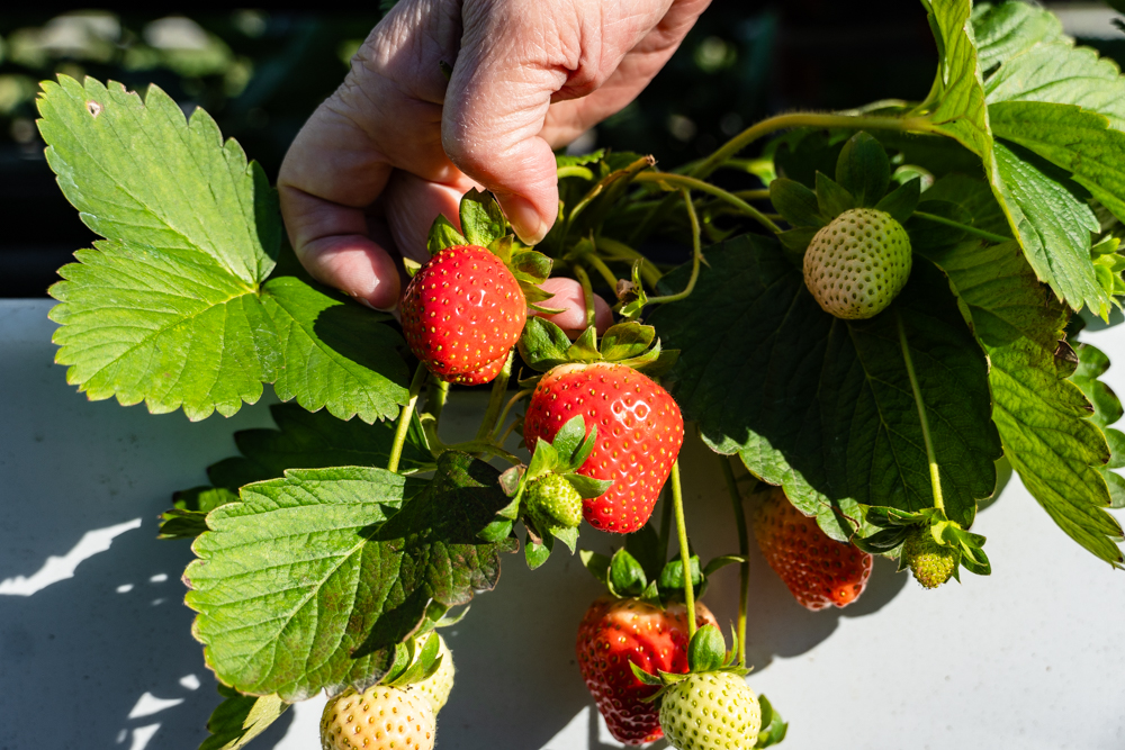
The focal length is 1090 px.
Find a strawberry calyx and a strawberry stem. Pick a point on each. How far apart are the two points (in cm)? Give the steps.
Strawberry calyx: pixel (650, 570), depth: about 23.6 cm
Strawberry stem: pixel (740, 552), depth: about 24.5 cm
Difference in the image plane: about 2.1 cm
Depth difference = 24.5 - 23.6 = 0.9 cm
Straight-line distance = sqrt(difference in the image plane^2 + depth difference^2) = sqrt(2.1^2 + 0.9^2) = 2.3 cm
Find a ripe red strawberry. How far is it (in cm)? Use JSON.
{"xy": [620, 436], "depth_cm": 19.9}
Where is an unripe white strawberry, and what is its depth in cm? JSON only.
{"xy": [857, 263], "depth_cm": 21.3}
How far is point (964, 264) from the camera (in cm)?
22.3
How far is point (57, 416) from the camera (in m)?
0.24
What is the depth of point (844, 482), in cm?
21.9
